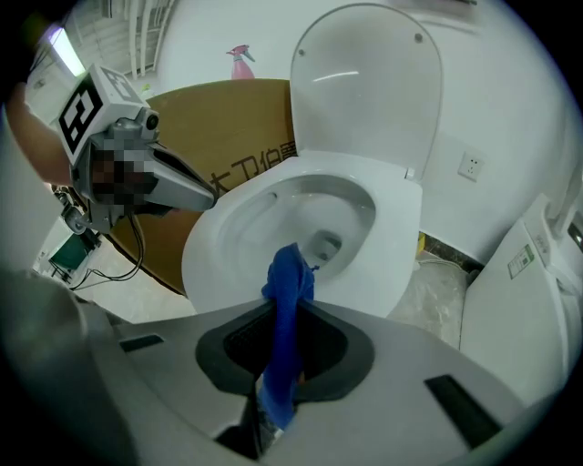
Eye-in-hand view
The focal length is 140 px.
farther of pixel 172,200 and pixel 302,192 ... Pixel 302,192
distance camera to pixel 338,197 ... 37.1 centimetres
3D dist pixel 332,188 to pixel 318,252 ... 23.2 centimetres
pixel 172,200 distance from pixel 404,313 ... 70.9 centimetres
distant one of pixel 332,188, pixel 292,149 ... Pixel 292,149
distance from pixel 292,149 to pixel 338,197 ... 22.6 centimetres
